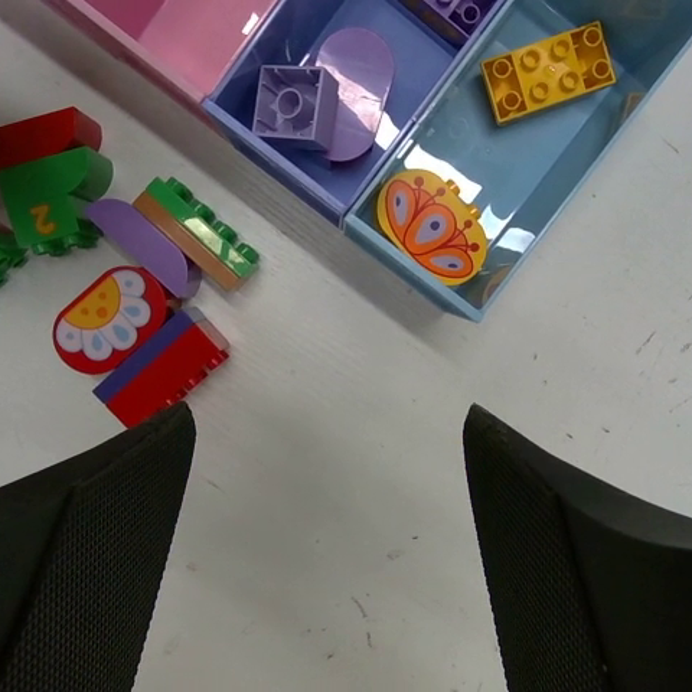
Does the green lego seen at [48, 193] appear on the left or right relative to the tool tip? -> left
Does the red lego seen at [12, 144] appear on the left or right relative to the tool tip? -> left
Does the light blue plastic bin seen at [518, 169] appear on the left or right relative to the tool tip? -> right
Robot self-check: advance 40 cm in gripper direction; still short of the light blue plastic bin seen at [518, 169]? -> No.
